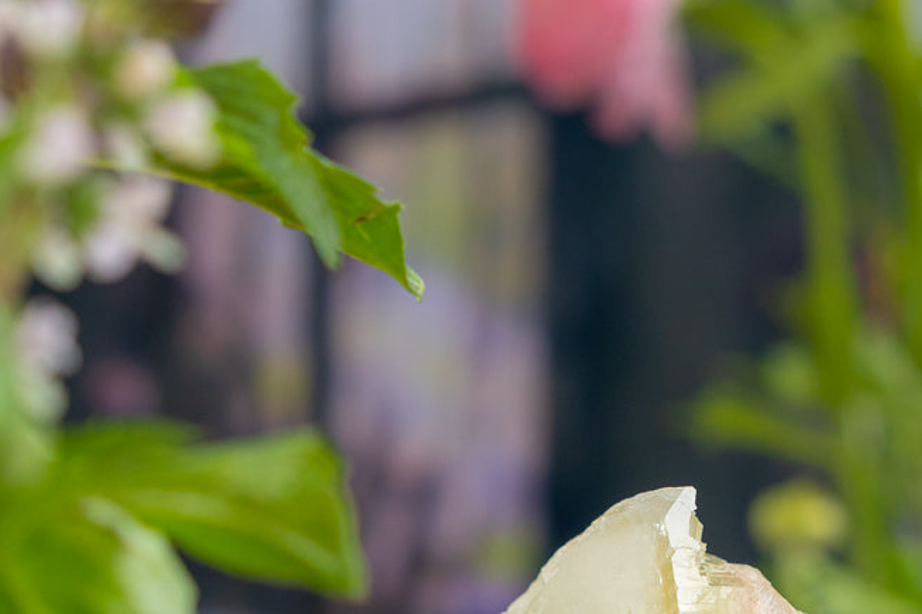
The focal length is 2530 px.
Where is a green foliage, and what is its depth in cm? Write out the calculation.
Position in the image: (296, 173)
Edges: (196, 73), (418, 295)
Size in pixels = √((418 - 196)² + (295 - 73)²) = 314 px
Physical size ≈ 2.9 cm
Depth = focal length × physical size / size in pixels = 2530 × 2.9 / 314 = 23.4 cm
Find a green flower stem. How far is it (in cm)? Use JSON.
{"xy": [902, 69], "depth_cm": 53.2}
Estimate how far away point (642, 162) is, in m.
0.644
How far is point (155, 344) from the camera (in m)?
0.536
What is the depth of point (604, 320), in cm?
63.3
